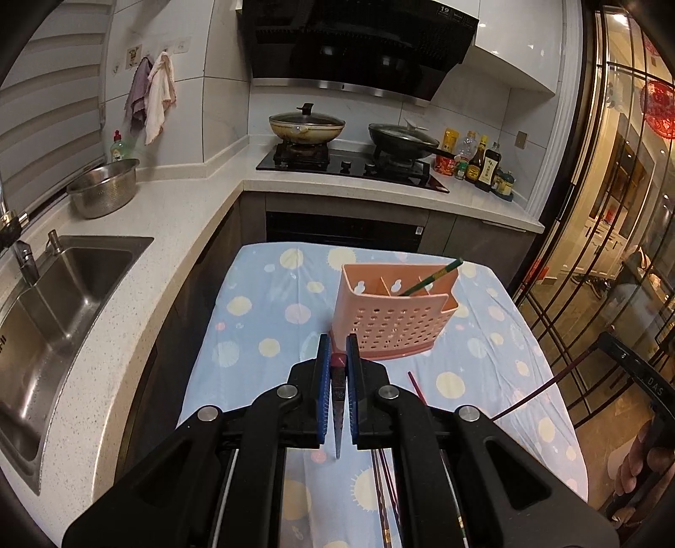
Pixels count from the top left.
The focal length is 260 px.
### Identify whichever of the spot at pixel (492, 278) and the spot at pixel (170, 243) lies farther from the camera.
The spot at pixel (492, 278), I'd say.

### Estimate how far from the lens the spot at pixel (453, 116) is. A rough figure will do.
About 116 cm.

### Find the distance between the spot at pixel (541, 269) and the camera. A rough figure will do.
Close to 100 cm.

